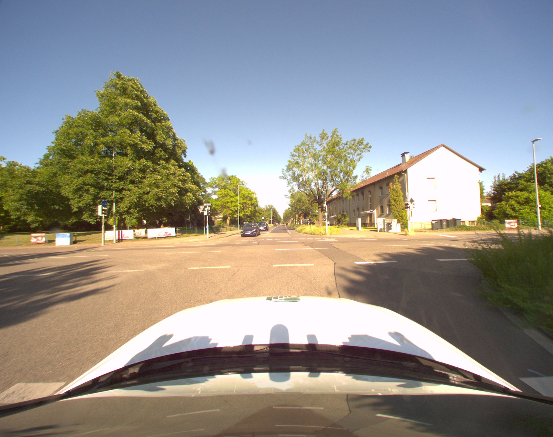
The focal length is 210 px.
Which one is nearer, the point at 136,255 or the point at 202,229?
the point at 136,255

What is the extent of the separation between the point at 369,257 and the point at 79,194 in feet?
75.7

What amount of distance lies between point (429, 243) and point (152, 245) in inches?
771

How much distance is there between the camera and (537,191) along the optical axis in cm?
2003

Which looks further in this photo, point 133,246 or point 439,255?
point 133,246

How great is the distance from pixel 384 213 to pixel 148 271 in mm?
30843

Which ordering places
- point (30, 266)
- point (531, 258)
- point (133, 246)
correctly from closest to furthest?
point (531, 258) < point (30, 266) < point (133, 246)

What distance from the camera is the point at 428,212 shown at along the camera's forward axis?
25.0 meters

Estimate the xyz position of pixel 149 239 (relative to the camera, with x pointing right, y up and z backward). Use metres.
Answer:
(-12.49, -2.14, -19.78)

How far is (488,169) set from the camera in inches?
998

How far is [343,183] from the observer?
23.3 metres

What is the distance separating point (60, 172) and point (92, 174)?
99.9 inches

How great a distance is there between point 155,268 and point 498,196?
37.6m

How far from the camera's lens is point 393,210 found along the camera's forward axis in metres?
21.9

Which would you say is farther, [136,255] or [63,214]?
[63,214]

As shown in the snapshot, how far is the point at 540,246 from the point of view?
4206mm

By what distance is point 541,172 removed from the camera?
22525 mm

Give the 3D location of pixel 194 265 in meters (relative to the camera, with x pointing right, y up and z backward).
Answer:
(-3.10, -1.72, -7.48)

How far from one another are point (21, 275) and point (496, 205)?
40663 millimetres

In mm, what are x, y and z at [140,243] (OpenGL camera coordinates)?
(-11858, -2195, -17599)

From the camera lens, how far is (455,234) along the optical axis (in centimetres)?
1714

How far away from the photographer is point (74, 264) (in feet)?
27.4

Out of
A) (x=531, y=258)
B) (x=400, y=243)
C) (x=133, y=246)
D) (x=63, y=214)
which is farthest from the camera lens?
(x=63, y=214)
